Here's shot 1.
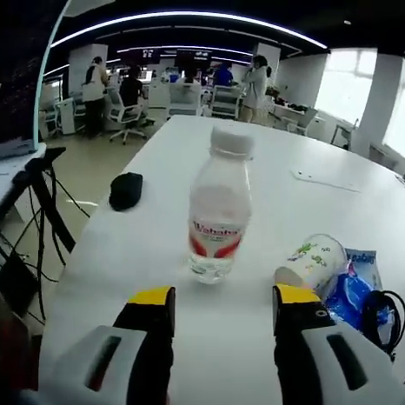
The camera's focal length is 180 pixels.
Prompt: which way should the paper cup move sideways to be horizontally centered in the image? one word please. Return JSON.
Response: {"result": "left"}

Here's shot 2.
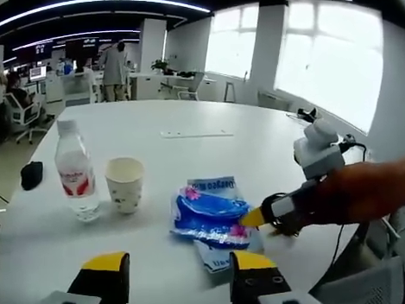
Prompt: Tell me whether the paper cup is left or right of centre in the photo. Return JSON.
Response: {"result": "left"}

